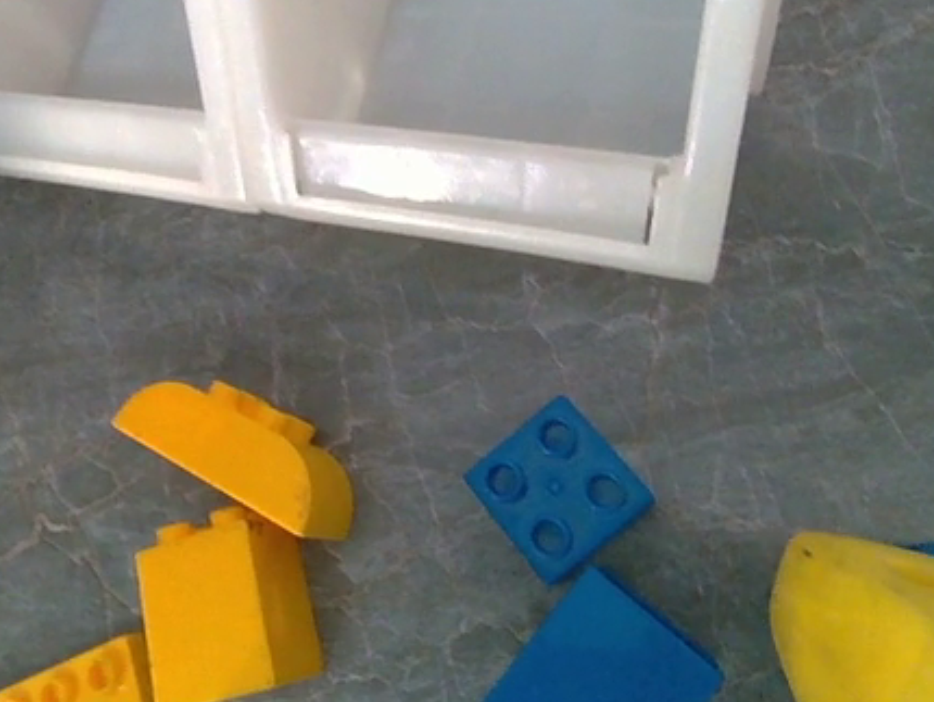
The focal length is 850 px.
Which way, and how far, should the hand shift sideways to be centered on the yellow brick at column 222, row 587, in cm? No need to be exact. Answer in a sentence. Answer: To line the gripper up with the yellow brick at column 222, row 587, it needs to move 3 centimeters left.
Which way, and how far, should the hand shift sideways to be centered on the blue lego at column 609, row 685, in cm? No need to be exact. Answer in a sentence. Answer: To line the gripper up with the blue lego at column 609, row 685, it needs to move 5 centimeters right.
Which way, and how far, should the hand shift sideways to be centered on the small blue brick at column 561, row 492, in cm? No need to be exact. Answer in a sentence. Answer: To line the gripper up with the small blue brick at column 561, row 492, it needs to move 5 centimeters right.
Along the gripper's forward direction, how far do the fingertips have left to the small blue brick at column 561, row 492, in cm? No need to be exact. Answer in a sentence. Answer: Depth-wise, along the approach, the small blue brick at column 561, row 492 lies in front of the fingers by 8 centimeters.
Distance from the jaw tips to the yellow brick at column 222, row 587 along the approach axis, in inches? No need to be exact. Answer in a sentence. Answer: Along where the gripper points, the separation between its tips and the yellow brick at column 222, row 587 is 3 inches.
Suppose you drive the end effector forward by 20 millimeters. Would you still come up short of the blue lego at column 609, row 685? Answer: yep
